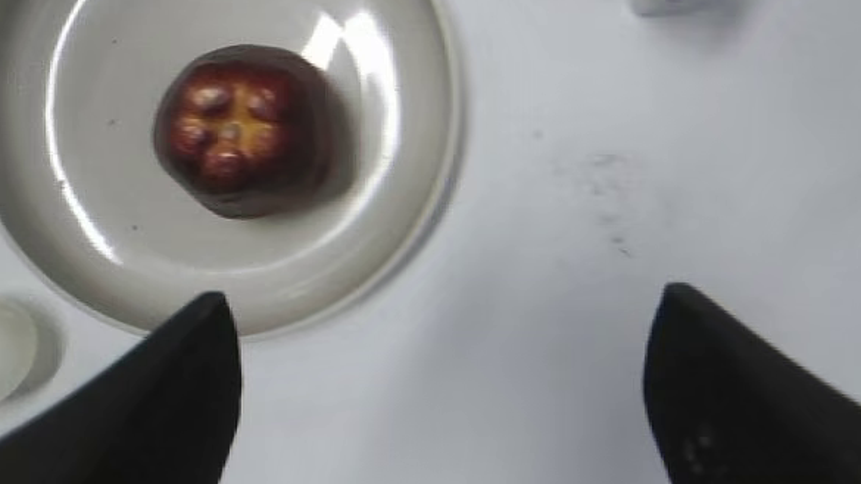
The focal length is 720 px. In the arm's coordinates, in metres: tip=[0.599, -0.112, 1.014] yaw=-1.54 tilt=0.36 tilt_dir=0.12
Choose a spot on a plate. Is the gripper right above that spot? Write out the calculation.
Plate: at (411, 5)
Going straight down, the gripper lands at: (456, 232)
Error right in the image ≈ -0.017 m
Error up in the image ≈ 0.091 m
Image right, in the arm's axes = (cos(yaw), sin(yaw)) = (cos(-1.54), sin(-1.54)) = (0.031, -1.000)
Image up, in the arm's axes = (-sin(yaw), cos(yaw)) = (1.000, 0.031)
Move = error right * image right + error up * image up = -0.017 * (0.031, -1.000) + 0.091 * (1.000, 0.031) = (0.090, 0.020) m
New position = tip + move = (0.599, -0.112) + (0.090, 0.020) = (0.689, -0.092) m
Length of the move = sqrt(0.090^2 + 0.020^2) = 0.092 m
Lined up (within 0.02 m)? 0.092 >= 0.02, so no
